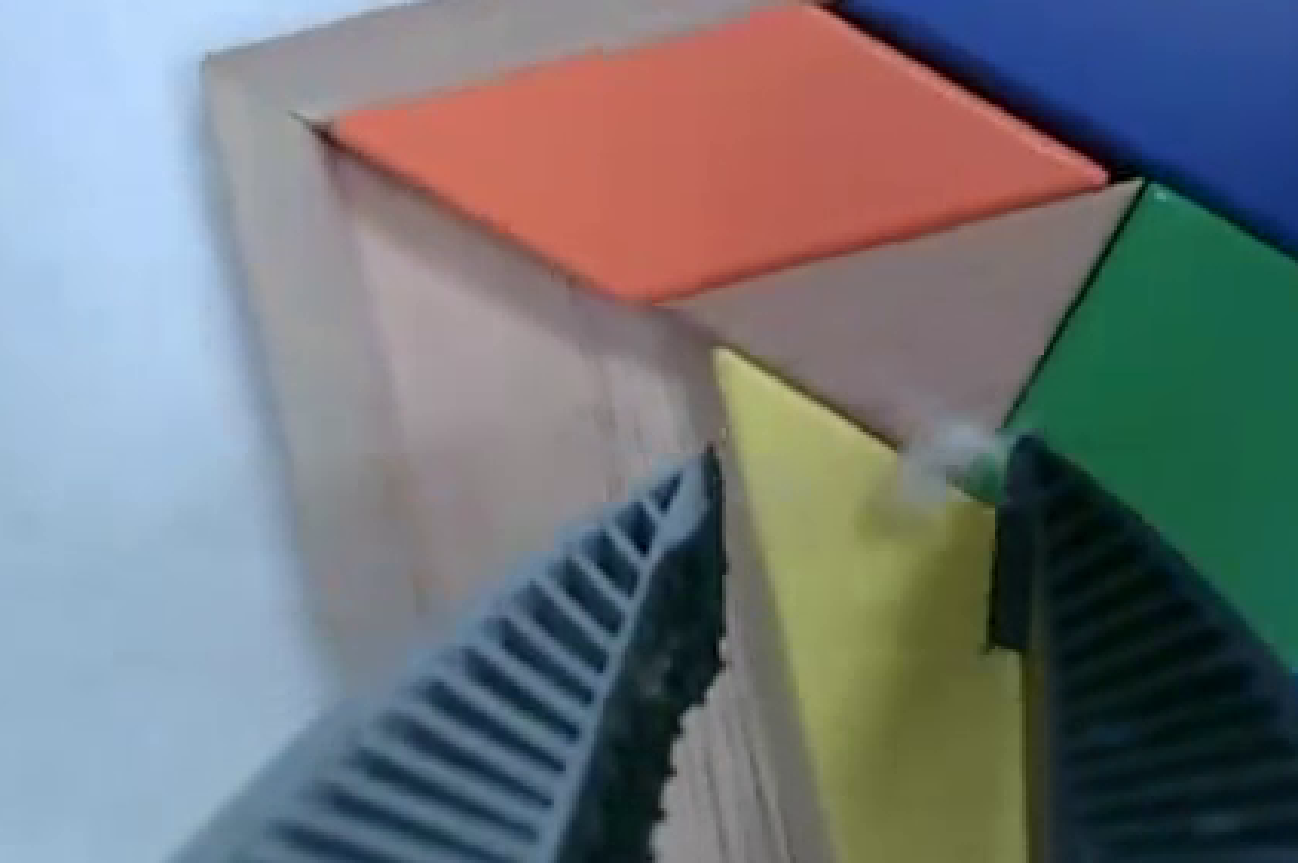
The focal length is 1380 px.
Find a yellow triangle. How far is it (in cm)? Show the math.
Pixel: (910, 717)
Edges: (794, 687), (981, 640)
Size in pixels = √((981 − 794)² + (687 − 640)²) = 193 px
Actual size ≈ 1.9 cm
Distance from the camera = focal length × actual size / size in pixels = 1380 × 1.9 / 193 = 13.6 cm
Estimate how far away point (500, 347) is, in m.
0.140
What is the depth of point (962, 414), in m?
0.136
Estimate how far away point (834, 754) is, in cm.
13.7
